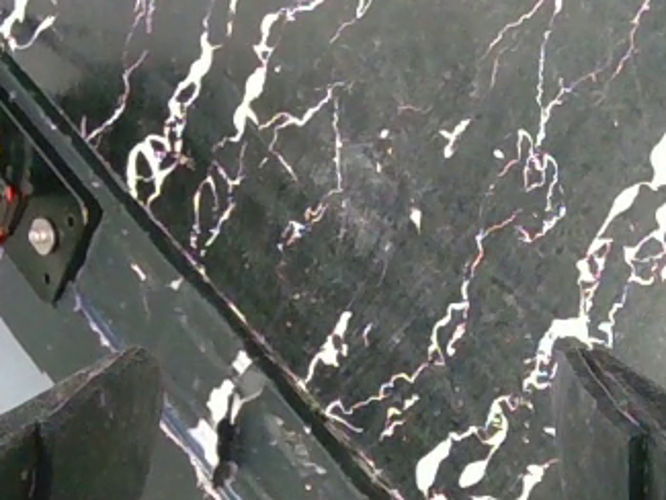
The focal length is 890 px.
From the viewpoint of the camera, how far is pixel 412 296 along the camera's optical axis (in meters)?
0.34

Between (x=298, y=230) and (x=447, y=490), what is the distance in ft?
0.40

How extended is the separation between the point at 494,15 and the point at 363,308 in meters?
0.13

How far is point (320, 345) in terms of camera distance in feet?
1.24

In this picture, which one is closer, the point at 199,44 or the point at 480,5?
the point at 480,5

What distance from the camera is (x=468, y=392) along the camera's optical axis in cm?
33.2

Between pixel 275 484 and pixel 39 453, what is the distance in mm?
317

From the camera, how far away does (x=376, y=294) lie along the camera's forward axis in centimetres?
35.5

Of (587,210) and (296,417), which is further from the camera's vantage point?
(296,417)

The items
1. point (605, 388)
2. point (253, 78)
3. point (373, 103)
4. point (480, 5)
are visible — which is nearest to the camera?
point (605, 388)

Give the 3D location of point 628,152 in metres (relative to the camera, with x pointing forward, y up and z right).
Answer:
(0.283, 0.032, 0.096)

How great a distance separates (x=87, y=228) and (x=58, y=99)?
70 mm

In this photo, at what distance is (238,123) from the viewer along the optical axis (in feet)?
1.29

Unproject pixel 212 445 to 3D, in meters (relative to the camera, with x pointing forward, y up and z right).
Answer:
(0.431, -0.094, -0.057)

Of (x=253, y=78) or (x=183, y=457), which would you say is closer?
(x=253, y=78)

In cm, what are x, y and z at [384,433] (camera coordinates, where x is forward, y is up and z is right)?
(36.0, -7.4, 2.1)

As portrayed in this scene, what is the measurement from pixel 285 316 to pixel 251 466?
81 millimetres

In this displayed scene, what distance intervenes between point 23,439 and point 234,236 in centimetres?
30.1

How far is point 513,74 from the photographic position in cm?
30.5

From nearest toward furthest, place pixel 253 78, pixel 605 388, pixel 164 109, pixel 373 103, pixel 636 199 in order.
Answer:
pixel 605 388 < pixel 636 199 < pixel 373 103 < pixel 253 78 < pixel 164 109

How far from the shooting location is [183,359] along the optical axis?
0.44 m

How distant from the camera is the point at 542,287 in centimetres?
30.7

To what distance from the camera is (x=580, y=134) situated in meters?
0.29
